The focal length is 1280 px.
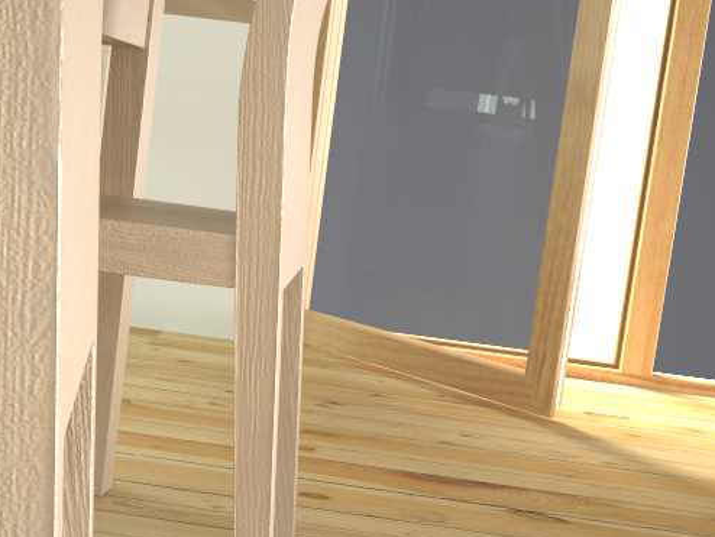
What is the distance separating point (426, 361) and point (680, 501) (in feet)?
2.91

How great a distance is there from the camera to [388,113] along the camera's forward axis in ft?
10.2

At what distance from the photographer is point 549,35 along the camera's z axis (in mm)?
2774

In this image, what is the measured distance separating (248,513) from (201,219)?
318 mm

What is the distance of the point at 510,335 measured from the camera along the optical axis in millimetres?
2826

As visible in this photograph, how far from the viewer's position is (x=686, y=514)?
2134 millimetres

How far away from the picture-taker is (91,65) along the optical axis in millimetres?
750

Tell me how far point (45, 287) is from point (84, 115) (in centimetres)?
18

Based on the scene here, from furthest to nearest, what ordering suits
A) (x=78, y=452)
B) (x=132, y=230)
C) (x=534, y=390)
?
(x=534, y=390) → (x=132, y=230) → (x=78, y=452)

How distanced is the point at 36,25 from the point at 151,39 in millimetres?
1243

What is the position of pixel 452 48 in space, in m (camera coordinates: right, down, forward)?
(0.22, -0.51, 2.98)

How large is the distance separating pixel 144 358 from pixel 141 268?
171cm

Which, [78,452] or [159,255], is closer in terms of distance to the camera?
[78,452]

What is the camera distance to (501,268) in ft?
9.35

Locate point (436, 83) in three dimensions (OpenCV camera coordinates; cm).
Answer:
(18, -43, 301)

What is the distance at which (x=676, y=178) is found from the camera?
131 inches

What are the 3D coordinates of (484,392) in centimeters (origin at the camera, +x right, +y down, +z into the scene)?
(28, 28, 286)

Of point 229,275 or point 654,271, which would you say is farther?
point 654,271

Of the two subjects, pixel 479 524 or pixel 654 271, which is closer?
pixel 479 524

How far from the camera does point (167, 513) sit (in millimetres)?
1762

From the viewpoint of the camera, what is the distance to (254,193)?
1.19 meters

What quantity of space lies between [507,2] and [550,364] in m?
0.81

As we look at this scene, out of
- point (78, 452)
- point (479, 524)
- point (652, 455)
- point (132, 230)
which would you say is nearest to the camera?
point (78, 452)
